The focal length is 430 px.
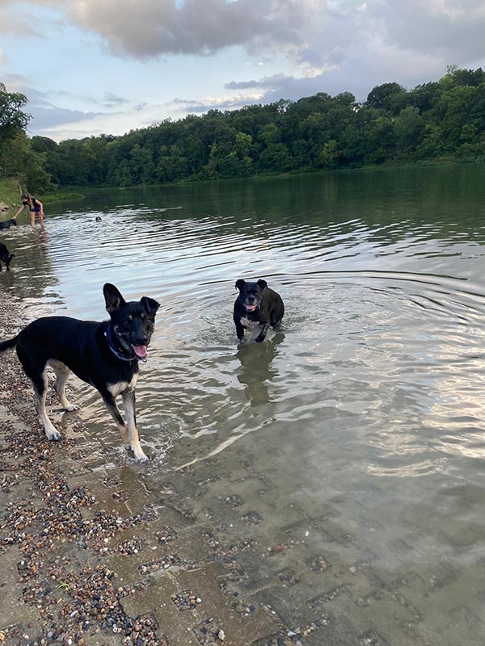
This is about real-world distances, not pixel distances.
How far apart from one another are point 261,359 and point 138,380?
7.26 feet

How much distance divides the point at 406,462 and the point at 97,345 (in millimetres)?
3723

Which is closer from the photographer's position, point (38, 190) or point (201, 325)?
point (201, 325)

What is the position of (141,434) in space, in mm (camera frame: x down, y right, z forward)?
(1475, -1336, 5730)

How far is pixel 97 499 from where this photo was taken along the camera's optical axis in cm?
443

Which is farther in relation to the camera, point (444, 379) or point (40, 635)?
point (444, 379)

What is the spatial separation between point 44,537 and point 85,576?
27.5 inches

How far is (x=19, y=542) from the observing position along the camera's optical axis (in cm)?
380

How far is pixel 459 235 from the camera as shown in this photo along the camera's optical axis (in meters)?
16.5

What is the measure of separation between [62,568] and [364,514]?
8.70 feet

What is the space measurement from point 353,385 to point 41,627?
482 cm

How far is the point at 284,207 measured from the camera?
31953 millimetres

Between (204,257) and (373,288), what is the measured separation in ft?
25.5

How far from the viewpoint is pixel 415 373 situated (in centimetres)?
667

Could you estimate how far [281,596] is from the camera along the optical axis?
127 inches

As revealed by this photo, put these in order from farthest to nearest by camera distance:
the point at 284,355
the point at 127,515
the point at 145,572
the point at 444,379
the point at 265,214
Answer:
the point at 265,214 > the point at 284,355 > the point at 444,379 > the point at 127,515 > the point at 145,572

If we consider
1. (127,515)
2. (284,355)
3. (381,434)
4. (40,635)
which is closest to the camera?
(40,635)

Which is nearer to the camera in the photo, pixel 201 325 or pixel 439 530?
pixel 439 530

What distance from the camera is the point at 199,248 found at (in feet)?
62.6

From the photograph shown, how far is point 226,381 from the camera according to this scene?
712cm

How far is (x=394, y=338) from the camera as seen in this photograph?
26.3 ft

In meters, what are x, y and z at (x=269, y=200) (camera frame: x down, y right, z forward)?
(-11.11, 2.46, 39.16)

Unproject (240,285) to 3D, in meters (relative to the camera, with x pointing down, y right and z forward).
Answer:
(-0.74, -0.04, 8.53)
